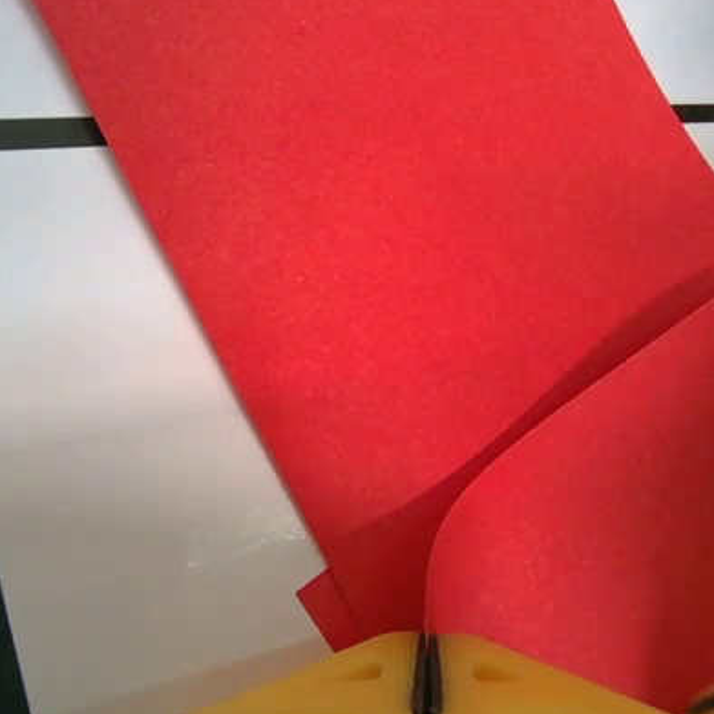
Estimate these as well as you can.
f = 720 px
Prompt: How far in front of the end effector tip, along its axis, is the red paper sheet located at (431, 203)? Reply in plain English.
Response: The forward distance from the fingertips along the gripper's axis to the red paper sheet located at (431, 203) is 43 mm.

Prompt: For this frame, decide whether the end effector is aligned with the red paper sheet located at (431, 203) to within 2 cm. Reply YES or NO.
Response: NO.

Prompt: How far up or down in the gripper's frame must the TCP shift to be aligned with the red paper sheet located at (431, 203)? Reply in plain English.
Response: In the end effector's frame, the vertical correction needed to align with the red paper sheet located at (431, 203) is 51 mm up.

